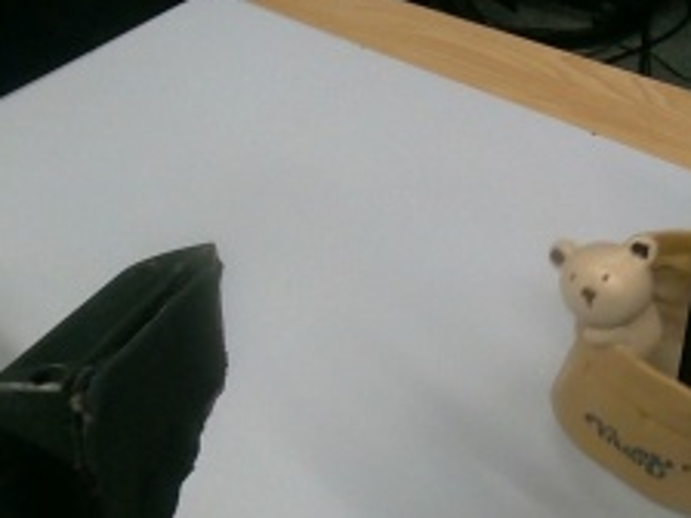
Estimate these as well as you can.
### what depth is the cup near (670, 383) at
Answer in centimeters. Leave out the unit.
18.5

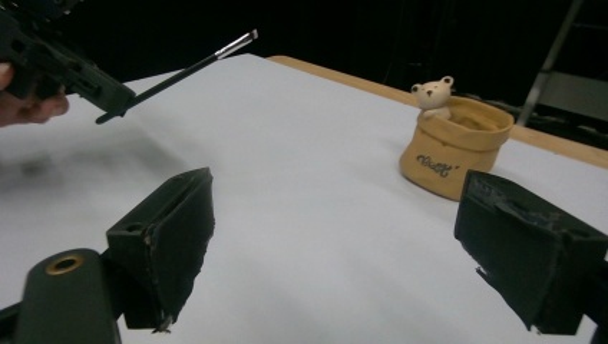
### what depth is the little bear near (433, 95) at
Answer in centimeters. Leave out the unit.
26.5

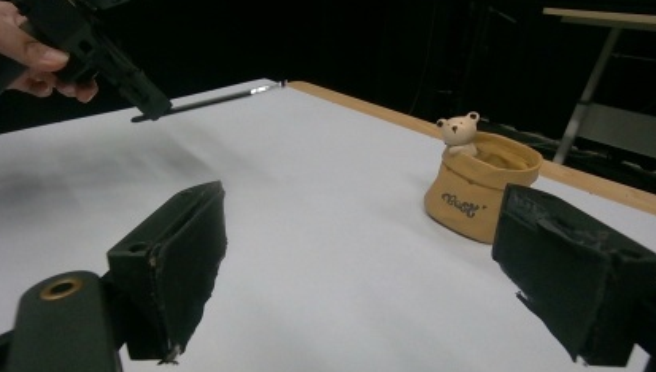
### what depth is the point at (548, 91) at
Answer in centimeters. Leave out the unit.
190.0

